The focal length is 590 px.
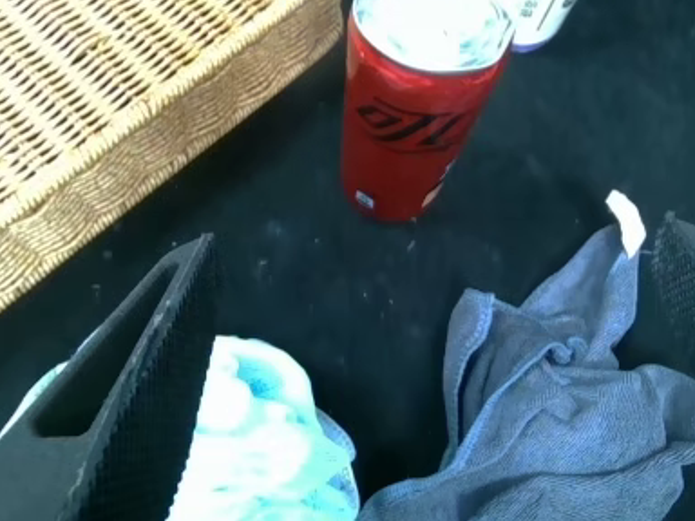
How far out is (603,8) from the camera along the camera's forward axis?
36.7 centimetres

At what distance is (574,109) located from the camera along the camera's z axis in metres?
0.346

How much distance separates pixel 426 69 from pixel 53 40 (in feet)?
0.797

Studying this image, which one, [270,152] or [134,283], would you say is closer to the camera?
[134,283]

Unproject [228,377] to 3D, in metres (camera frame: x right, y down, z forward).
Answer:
(-0.042, 0.042, 0.211)

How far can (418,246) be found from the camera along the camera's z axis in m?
0.318

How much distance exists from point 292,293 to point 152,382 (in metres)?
0.219

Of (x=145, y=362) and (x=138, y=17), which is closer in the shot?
(x=145, y=362)

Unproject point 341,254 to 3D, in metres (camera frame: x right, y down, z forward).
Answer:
(-0.003, -0.003, 0.315)

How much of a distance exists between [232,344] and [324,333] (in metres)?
0.082

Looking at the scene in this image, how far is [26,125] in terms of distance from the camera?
31.8 centimetres

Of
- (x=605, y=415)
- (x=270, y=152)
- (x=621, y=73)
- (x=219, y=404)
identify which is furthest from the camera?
(x=621, y=73)

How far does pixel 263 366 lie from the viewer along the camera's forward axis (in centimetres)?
22.5

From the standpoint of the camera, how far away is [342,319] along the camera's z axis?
0.306m

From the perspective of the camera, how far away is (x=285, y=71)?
32.5cm

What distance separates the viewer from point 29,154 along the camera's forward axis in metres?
0.314

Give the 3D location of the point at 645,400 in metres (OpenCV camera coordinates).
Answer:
(0.134, 0.063, 0.253)

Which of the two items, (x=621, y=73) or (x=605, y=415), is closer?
(x=605, y=415)

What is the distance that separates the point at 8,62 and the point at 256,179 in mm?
146

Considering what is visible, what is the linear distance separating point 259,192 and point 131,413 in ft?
0.812

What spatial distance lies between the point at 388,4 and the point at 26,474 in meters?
0.168

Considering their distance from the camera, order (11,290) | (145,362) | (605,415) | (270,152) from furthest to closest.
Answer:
(270,152) → (11,290) → (605,415) → (145,362)

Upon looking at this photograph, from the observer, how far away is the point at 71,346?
29.6 cm
